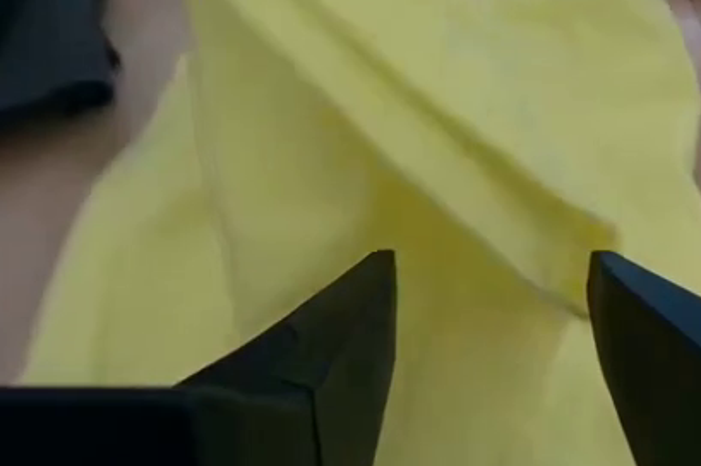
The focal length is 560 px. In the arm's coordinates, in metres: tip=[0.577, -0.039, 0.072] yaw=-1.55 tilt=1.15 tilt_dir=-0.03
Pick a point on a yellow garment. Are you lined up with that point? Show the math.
Yellow garment: at (410, 113)
Going straight down, the gripper lands at: (447, 396)
Error right in the image ≈ -0.018 m
Error up in the image ≈ 0.017 m
Image right, in the arm's axes = (cos(yaw), sin(yaw)) = (cos(-1.55), sin(-1.55)) = (0.021, -1.000)
Image up, in the arm's axes = (-sin(yaw), cos(yaw)) = (1.000, 0.021)
Move = error right × image right + error up × image up = -0.018 × (0.021, -1.000) + 0.017 × (1.000, 0.021) = (0.017, 0.018) m
Goal = tip + move = (0.577, -0.039) + (0.017, 0.018) = (0.594, -0.021) m
Length of the move = √(0.017² + 0.018²) = 0.025 m
Lined up (within 0.02 m)? 0.025 ≥ 0.02, so no
